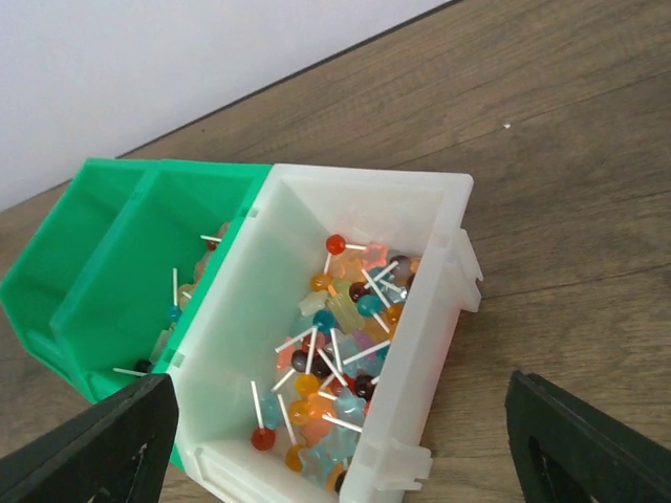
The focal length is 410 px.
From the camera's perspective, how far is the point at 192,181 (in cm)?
29.6

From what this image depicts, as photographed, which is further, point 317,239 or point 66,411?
point 66,411

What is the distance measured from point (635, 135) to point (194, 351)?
27.7 cm

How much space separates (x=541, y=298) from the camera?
21.9 centimetres

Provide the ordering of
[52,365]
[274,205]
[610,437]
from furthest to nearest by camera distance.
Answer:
[52,365]
[274,205]
[610,437]

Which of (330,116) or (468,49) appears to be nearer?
(468,49)

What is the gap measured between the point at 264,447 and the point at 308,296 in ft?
0.311

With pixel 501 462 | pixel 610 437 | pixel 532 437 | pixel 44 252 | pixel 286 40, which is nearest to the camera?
pixel 610 437

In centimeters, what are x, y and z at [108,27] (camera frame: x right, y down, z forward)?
(-23.8, -23.6, 42.7)

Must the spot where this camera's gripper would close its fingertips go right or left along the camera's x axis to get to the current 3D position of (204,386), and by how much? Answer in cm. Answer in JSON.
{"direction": "left", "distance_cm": 7.0}

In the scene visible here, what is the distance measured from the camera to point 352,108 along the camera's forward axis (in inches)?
14.49

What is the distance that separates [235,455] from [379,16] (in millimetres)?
422

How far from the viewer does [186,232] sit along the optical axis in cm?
33.2

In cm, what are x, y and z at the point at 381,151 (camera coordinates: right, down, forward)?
(3.8, -8.0, 32.6)

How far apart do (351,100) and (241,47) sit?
16.5cm

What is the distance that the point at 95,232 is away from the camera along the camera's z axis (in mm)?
391

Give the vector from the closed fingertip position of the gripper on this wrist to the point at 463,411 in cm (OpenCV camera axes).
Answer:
(6.6, 4.8, 11.5)

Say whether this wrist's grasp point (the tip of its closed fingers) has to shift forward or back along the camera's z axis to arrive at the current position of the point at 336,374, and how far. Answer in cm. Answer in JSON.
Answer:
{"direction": "forward", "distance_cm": 13.6}

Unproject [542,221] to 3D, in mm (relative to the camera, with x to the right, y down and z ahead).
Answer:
(123, -18, 239)

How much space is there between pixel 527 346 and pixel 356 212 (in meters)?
0.116

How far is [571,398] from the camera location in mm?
77

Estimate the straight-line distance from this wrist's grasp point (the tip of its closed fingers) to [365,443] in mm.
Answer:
66

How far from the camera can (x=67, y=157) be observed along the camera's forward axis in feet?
1.910

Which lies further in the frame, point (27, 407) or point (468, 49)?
point (27, 407)

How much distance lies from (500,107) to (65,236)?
0.383m

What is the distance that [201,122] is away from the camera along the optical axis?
1.581 feet

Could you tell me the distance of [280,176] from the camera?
0.788 feet
